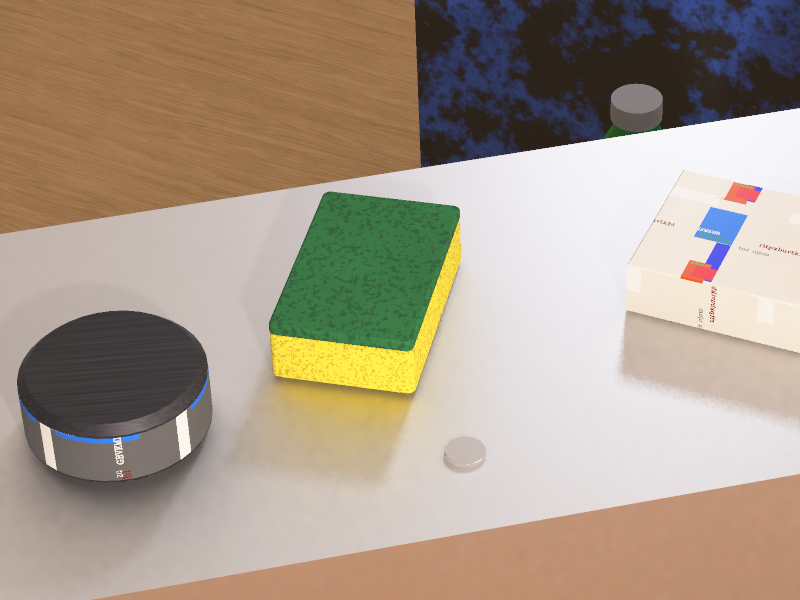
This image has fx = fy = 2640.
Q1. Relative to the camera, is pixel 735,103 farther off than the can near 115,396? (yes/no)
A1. yes

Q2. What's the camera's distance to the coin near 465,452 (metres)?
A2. 1.171 meters.

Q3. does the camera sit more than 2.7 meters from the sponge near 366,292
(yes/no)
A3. no

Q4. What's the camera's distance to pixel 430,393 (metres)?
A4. Around 1.206 meters.

